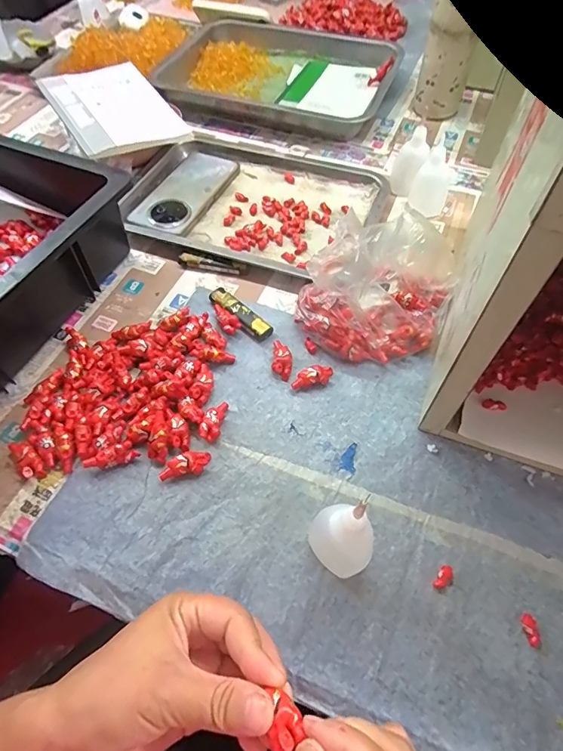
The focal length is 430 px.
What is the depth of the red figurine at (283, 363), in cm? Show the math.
Edges: (284, 345), (281, 380)
True size ≈ 3.4 cm
Size in the image = sqrt((284 - 281)^2 + (380 - 345)^2) = 35 px
Depth = focal length * true size / size in the image = 430 * 3.4 / 35 = 41.8 cm
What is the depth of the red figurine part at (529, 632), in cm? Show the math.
Edges: (526, 612), (536, 649)
True size ≈ 2.6 cm
Size in the image = sqrt((536 - 526)^2 + (649 - 612)^2) = 38 px
Depth = focal length * true size / size in the image = 430 * 2.6 / 38 = 29.4 cm
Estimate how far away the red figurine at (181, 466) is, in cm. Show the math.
Edges: (163, 469), (210, 461)
True size ≈ 3.9 cm
Size in the image = sqrt((210 - 163)^2 + (469 - 461)^2) = 48 px
Depth = focal length * true size / size in the image = 430 * 3.9 / 48 = 34.9 cm
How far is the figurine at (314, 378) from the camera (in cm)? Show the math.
Edges: (292, 382), (333, 373)
True size ≈ 3.9 cm
Size in the image = sqrt((333 - 292)^2 + (382 - 373)^2) = 42 px
Depth = focal length * true size / size in the image = 430 * 3.9 / 42 = 39.9 cm
